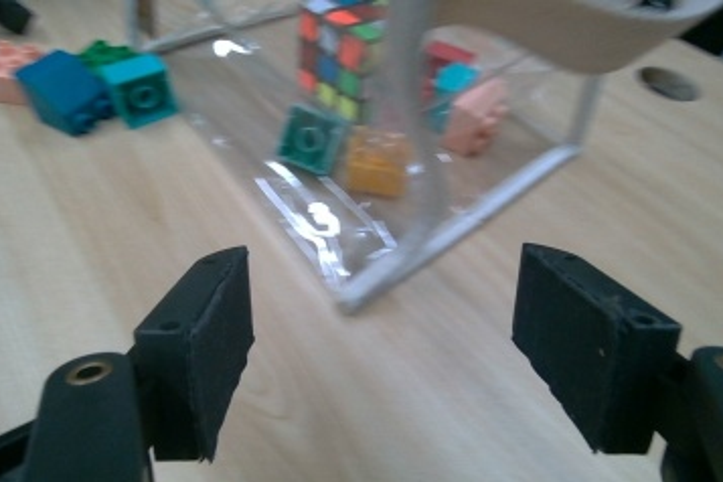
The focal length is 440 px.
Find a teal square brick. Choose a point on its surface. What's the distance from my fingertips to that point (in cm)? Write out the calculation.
Where the fingertips would meet: at (382, 269), depth: about 11.2 cm
Teal square brick: at (134, 75), depth: about 24.5 cm
Ahead = object depth - fingertip depth = 24.5 - 11.2 = 13.3 cm
Right of the fingertips: about -12.8 cm
Down from the fingertips: about -10.0 cm
Total distance = sqrt(ahead^2 + right^2 + down^2) = sqrt(13.3^2 + (-12.8)^2 + (-10.0)^2) = 21.0 cm
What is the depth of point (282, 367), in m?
0.187
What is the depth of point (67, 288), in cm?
19.8
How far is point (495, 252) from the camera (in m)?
0.236
